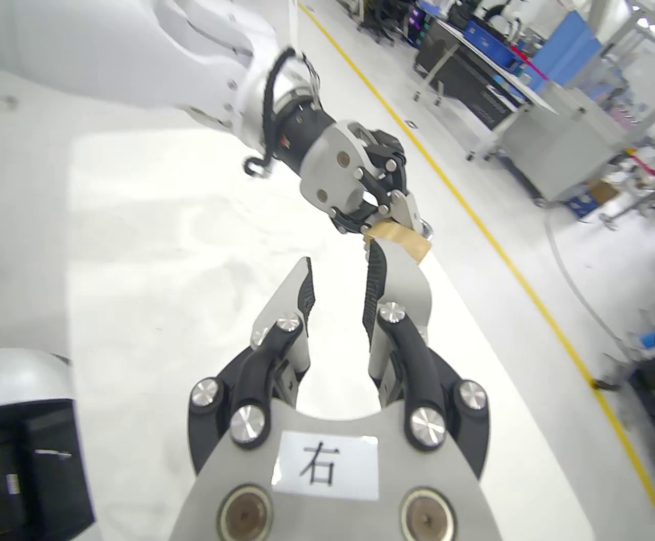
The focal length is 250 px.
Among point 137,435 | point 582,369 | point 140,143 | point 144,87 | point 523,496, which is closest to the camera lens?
point 144,87

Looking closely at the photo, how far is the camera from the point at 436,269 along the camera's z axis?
50.7cm

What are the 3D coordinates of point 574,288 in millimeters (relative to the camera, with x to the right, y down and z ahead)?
(2142, 270, 2003)

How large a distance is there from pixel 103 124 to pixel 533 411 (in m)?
2.104

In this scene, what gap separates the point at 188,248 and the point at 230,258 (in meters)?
0.065

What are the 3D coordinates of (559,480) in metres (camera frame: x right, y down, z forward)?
(0.386, 0.375, 0.351)

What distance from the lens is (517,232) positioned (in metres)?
2.154

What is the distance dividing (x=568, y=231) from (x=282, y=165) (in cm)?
338.0

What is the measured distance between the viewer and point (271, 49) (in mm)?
185

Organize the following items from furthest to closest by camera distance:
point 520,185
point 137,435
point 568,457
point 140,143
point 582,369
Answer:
1. point 520,185
2. point 582,369
3. point 568,457
4. point 140,143
5. point 137,435

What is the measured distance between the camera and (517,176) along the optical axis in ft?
9.201

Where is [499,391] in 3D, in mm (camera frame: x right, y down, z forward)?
(296, 233, 406)

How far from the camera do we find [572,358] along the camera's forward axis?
1.565m

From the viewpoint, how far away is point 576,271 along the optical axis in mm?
2154

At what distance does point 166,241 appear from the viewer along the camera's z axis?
1.200 ft

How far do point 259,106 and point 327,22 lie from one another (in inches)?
200.91

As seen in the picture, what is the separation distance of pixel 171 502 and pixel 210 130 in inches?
24.01

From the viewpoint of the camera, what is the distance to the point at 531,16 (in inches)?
189.57

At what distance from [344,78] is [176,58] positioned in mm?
3219

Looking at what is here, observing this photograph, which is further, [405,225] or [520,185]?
[520,185]

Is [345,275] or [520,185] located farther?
[520,185]

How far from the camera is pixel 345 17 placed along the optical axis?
4170 mm
